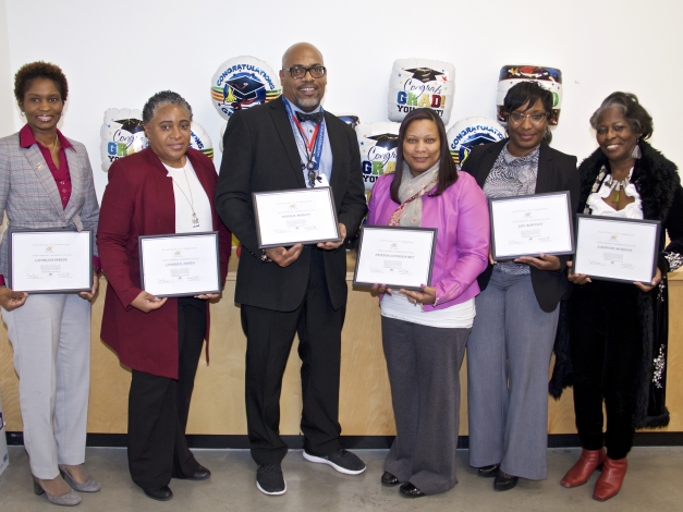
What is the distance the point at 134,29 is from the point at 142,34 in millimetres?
47

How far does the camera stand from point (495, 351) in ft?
8.64

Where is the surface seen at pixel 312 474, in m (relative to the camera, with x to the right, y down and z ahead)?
(-0.14, 1.01, 2.86)

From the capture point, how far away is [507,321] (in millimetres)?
2590

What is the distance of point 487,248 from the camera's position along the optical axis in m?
2.37

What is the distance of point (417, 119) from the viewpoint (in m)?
2.34

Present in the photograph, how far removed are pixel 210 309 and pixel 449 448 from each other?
4.19ft

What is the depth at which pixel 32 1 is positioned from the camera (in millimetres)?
3382

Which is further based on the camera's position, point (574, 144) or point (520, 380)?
point (574, 144)

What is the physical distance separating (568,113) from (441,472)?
229cm

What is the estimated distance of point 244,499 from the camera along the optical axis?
2.66 metres

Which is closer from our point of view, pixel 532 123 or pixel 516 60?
pixel 532 123

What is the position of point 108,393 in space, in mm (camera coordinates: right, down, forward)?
(-1148, 679, 3017)

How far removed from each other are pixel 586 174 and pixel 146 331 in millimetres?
1919

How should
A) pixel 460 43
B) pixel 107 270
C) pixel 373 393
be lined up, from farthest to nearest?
pixel 460 43 → pixel 373 393 → pixel 107 270

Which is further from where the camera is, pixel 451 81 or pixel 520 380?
pixel 451 81

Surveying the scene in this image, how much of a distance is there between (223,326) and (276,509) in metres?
0.87

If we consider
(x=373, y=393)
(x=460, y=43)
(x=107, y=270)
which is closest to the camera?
(x=107, y=270)

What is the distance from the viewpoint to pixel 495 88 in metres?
3.68

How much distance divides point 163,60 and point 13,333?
1.83 metres

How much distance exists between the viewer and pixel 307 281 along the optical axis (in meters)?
2.49

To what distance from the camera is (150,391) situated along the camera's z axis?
247 cm

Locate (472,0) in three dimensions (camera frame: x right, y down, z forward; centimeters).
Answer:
(75, -147, 357)
